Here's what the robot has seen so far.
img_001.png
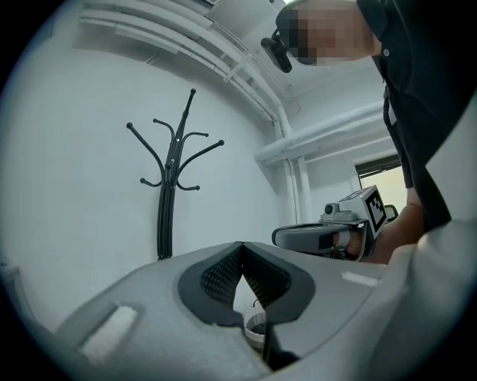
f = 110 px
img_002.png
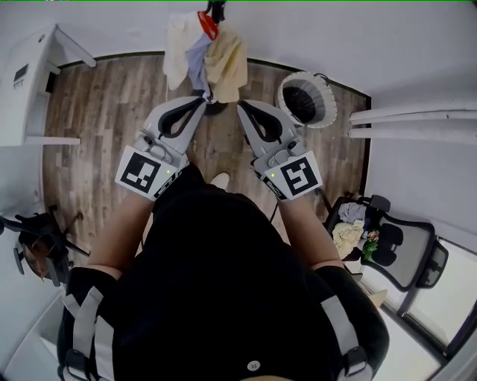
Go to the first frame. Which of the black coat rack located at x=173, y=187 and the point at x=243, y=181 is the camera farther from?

the point at x=243, y=181

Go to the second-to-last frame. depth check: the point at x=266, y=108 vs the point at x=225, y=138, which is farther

the point at x=266, y=108

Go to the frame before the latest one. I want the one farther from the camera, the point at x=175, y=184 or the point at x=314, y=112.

the point at x=314, y=112

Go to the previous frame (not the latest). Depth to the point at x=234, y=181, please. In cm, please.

approx. 111.9 cm

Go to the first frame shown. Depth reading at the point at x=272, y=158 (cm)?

approx. 142.9 cm

